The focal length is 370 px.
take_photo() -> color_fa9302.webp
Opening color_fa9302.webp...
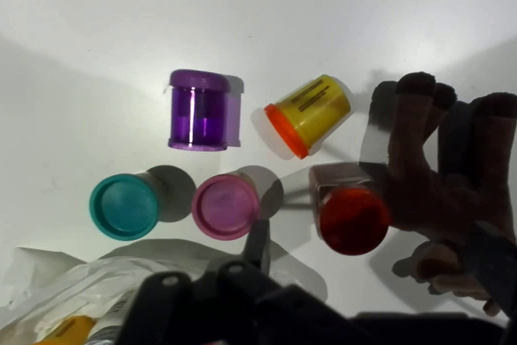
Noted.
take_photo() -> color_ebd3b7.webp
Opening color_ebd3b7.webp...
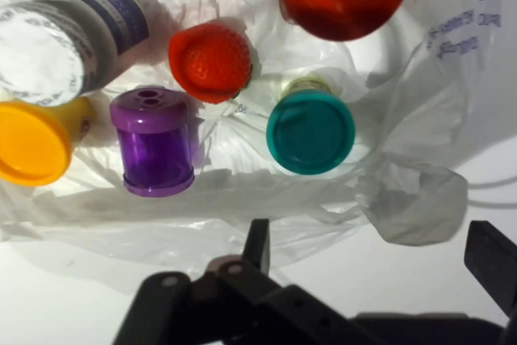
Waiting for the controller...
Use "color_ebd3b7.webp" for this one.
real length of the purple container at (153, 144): 69 mm
